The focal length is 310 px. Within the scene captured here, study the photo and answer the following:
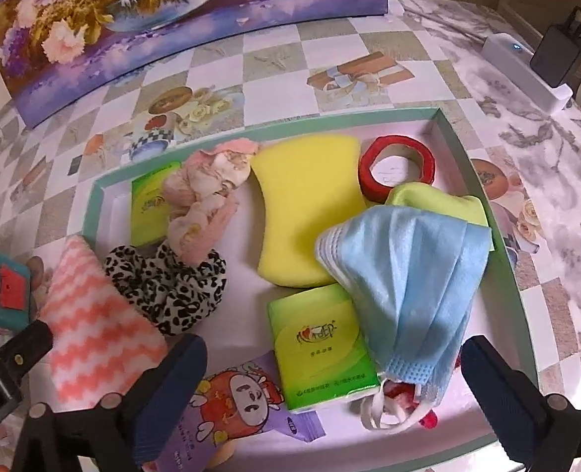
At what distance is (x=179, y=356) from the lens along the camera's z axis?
0.293ft

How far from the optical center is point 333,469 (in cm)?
14.5

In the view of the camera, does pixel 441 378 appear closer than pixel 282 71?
Yes

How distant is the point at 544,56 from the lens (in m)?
0.188

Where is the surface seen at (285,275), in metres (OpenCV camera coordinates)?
(-0.003, 0.022, 0.169)

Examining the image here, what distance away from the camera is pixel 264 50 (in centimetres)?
30.0

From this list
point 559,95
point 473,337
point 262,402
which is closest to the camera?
point 473,337

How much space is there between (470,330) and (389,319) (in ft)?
0.278

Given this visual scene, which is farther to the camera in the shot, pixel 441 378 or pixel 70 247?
pixel 70 247

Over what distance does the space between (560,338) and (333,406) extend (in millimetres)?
172

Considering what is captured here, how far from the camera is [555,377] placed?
137 millimetres

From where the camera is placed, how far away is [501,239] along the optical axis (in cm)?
15.5

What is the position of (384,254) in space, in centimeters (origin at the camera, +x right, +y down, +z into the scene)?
(4.0, 0.8, 12.4)

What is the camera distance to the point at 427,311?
0.114 metres

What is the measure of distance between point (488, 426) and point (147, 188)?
292mm

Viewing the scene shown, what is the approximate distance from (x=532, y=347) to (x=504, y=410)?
0.103 metres

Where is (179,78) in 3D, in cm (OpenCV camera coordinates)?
(-13.5, -18.2, 30.6)

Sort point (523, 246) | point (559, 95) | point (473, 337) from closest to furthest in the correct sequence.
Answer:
point (473, 337) < point (523, 246) < point (559, 95)

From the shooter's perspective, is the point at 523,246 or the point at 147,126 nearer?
the point at 523,246

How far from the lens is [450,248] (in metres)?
0.109

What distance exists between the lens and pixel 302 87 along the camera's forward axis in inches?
10.41

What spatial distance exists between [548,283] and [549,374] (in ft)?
0.225

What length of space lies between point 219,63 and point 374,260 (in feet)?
0.977
